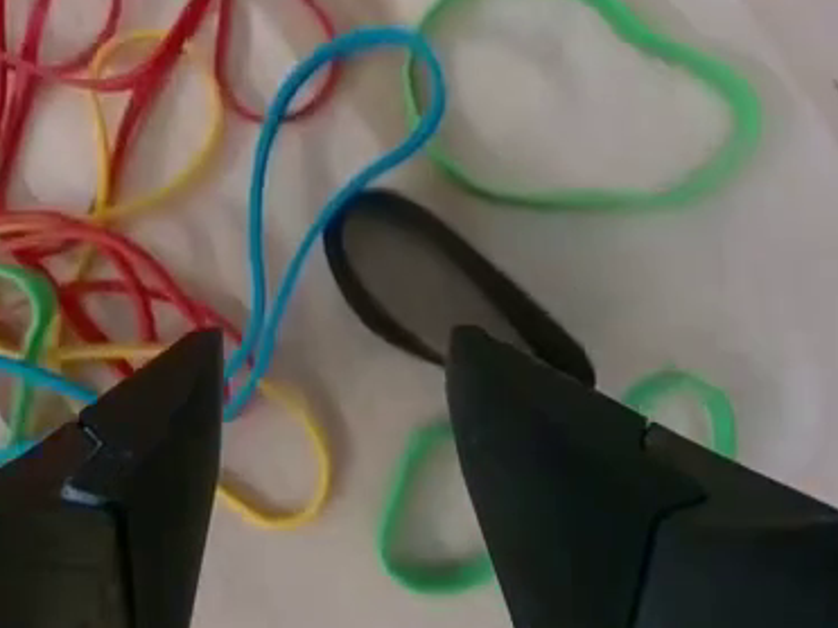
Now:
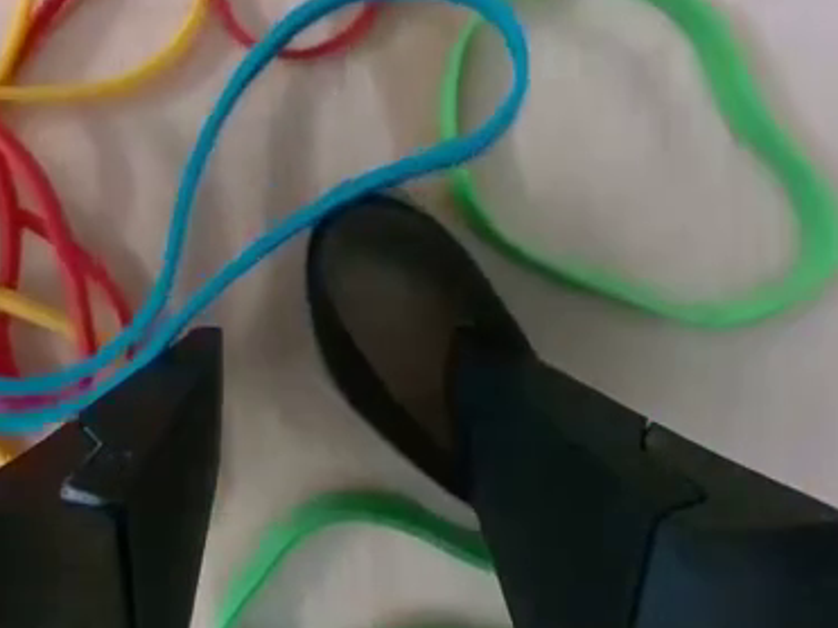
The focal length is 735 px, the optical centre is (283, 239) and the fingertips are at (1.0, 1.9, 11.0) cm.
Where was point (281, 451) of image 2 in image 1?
[381, 403]
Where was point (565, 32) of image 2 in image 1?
[481, 29]
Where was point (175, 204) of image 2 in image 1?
[247, 249]
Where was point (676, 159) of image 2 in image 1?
[604, 89]
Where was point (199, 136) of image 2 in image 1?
[250, 197]
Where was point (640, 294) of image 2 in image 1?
[612, 196]
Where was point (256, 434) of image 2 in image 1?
[360, 395]
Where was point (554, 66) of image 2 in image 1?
[481, 57]
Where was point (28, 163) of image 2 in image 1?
[140, 253]
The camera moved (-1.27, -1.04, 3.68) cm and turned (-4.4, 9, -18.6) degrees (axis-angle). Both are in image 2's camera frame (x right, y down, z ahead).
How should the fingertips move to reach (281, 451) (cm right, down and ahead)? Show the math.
Match in image 1: (381, 403)
Lens distortion: small
Without the rotation = (381, 403) rotated by (4.4, -9, 18.6) degrees = (219, 349)
Shift in y = 349 − 451 = -102 px
Pixels from centre = 349 − 239 = 110 px
Depth = (focal length × move down − pixels from centre × move ahead) ÷ shift = (735 × (-1.04) − 110 × 3.68) ÷ (-102) = (-764.4 − 404.8) ÷ (-102) = -1169.2 ÷ (-102) = 11.5 cm
Right of the camera = (x − centre x) × depth ÷ focal length = (281 − 283) × 11.5 ÷ 735 = 0.0 cm
Down from the camera = (y − centre y) × depth ÷ focal length = (451 − 239) × 11.5 ÷ 735 = 3.3 cm
From the fingertips = (right, down, depth) − fingertips = (0.0, 3.3, 11.5) − (1.0, 1.9, 11.0) = (-1.0, 1.4, 0.5) cm
Would closing now pinch that exact spot? maybe
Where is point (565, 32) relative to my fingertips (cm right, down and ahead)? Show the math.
Match in image 1: (481, 29)
Lens distortion: small
Without the rotation = (481, 29) rotated by (4.4, -9, 18.6) degrees = (430, 32)
Shift in x = 430 − 565 = -135 px
Pixels from centre = 430 − 283 = 147 px
Depth = (focal length × move right − pixels from centre × move ahead) ÷ shift = (735 × (-1.27) − 147 × 3.68) ÷ (-135) = (-933.45 − 540.96) ÷ (-135) = -1474.41 ÷ (-135) = 10.9 cm
Right of the camera = (x − centre x) × depth ÷ focal length = (565 − 283) × 10.9 ÷ 735 = 4.2 cm
Down from the camera = (y − centre y) × depth ÷ focal length = (32 − 239) × 10.9 ÷ 735 = -3.1 cm
From the fingertips = (right, down, depth) − fingertips = (4.2, -3.1, 10.9) − (1.0, 1.9, 11.0) = (3.2, -5.0, -0.1) cm
Would closing now pinch that exact spot? no
